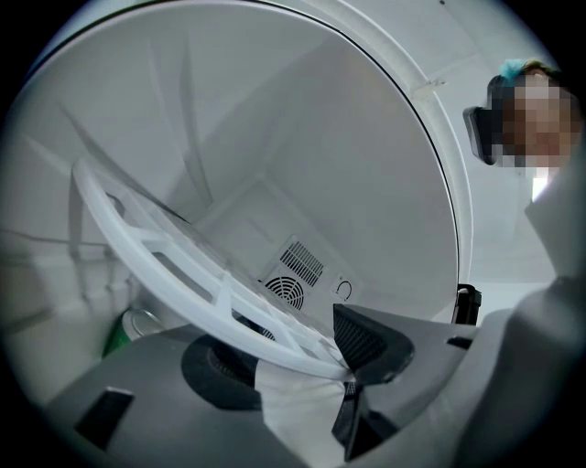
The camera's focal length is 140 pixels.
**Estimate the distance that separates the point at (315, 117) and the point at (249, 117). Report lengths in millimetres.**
58mm

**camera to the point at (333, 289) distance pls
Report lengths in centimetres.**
26.8cm

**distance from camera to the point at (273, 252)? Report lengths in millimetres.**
219mm

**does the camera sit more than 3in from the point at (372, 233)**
Yes

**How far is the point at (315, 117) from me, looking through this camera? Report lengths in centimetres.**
9.7cm

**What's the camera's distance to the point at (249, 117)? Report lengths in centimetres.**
7.4cm

